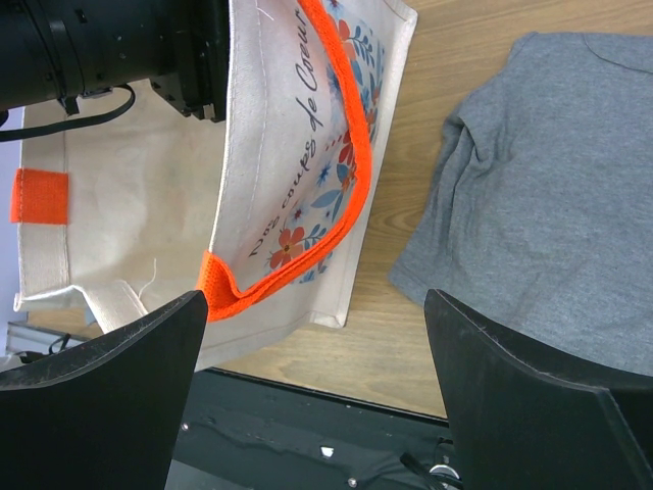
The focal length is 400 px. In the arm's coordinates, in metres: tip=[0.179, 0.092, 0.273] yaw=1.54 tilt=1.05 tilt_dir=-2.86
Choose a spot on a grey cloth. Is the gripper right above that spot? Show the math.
Grey cloth: pixel (534, 232)
Going straight down, the gripper lands at: (455, 292)
Error right in the image ~ 0.072 m
Error up in the image ~ 0.047 m
Image right, in the arm's axes = (cos(yaw), sin(yaw)) = (cos(1.54), sin(1.54)) = (0.031, 1.000)
Image up, in the arm's axes = (-sin(yaw), cos(yaw)) = (-1.000, 0.031)
Move = error right * image right + error up * image up = 0.072 * (0.031, 1.000) + 0.047 * (-1.000, 0.031) = (-0.045, 0.073) m
Goal = tip + move = (0.179, 0.092) + (-0.045, 0.073) = (0.134, 0.165) m
Length of the move = sqrt((-0.045)**2 + 0.073**2) = 0.086 m
Lined up (within 0.02 m)? 0.086 >= 0.02, so no
